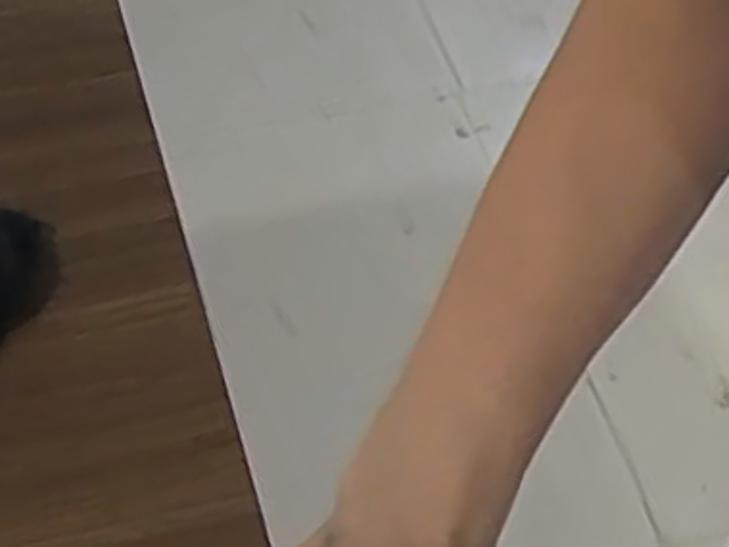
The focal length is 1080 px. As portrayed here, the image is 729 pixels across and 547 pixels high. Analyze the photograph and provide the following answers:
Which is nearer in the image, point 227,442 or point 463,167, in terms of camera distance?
point 227,442

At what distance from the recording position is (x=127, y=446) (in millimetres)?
425

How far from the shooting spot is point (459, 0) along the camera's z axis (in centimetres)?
197.9

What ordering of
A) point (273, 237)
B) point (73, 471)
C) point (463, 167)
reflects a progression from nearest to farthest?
point (73, 471), point (273, 237), point (463, 167)

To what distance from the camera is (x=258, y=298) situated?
4.749ft

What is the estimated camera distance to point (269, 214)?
1.550 metres

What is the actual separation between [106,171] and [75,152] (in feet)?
0.067

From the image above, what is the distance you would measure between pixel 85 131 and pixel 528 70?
1.402 m

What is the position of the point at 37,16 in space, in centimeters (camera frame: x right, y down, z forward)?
(-17.8, -14.0, 58.5)

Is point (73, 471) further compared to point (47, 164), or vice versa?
point (47, 164)

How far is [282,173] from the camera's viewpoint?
64.24 inches

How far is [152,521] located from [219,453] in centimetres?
3.7

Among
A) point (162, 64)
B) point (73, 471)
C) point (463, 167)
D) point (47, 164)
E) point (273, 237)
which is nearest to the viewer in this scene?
point (73, 471)

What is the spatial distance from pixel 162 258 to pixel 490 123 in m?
1.327

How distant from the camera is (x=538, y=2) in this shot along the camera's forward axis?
6.449ft

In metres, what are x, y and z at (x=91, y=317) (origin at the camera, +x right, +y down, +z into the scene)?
(-0.118, 0.019, 0.462)

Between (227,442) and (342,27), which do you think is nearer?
(227,442)

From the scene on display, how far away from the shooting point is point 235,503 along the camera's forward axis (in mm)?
408

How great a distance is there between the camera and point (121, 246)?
0.485 metres

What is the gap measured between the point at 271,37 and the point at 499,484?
163.2 centimetres

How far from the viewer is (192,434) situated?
16.88 inches

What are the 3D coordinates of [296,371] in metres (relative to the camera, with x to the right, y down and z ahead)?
(-0.088, 0.125, 1.380)

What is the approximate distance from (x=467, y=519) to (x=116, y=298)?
0.653ft
